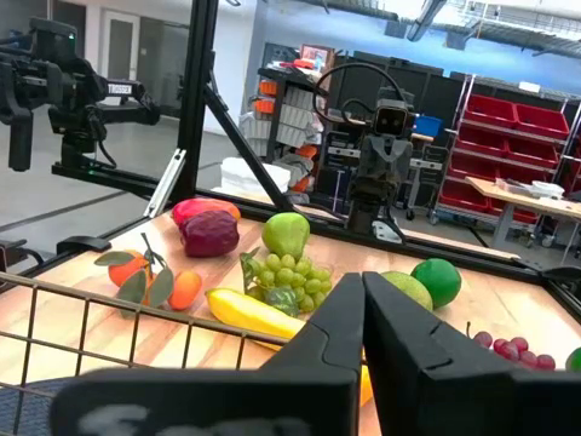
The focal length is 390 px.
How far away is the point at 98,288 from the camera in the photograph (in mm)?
454

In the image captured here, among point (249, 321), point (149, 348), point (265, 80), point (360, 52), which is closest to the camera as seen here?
point (149, 348)

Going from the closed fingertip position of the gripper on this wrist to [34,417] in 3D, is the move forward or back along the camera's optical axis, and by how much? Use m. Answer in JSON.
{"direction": "forward", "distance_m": 0.173}

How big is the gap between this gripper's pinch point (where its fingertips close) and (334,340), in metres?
0.043

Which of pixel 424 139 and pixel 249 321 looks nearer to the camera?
pixel 249 321

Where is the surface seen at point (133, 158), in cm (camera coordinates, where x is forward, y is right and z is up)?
(445.6, -171.7, 66.1)

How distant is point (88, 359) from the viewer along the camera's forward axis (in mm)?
346

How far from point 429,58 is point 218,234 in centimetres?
504.7

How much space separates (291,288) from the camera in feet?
1.486

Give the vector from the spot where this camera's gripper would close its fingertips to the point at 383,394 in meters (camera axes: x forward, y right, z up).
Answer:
(-0.028, 0.000, -0.018)

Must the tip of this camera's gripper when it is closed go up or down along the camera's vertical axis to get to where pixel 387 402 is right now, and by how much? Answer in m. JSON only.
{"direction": "down", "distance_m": 0.018}

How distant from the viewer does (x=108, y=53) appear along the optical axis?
5.271 meters

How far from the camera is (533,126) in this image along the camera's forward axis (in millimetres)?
3654

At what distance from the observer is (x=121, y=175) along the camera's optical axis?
841mm

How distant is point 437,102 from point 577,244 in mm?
2081

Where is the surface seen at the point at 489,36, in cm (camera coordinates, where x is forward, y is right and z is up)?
(457.0, 243.3, 221.1)

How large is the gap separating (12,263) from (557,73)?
5.680 meters

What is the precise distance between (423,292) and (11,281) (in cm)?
37.9

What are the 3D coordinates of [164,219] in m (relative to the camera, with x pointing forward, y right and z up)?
(0.697, -0.217, -0.003)

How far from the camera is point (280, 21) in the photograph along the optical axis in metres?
5.072

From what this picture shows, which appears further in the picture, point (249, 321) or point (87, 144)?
point (87, 144)

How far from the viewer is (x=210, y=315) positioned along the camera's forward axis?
437 millimetres

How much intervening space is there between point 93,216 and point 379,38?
12.922 feet

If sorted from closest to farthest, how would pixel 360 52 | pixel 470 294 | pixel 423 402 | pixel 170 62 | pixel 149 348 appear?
pixel 423 402, pixel 149 348, pixel 470 294, pixel 360 52, pixel 170 62

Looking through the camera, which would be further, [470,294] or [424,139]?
[424,139]

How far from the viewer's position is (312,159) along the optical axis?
11.413 feet

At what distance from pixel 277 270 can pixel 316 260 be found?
19.2 centimetres
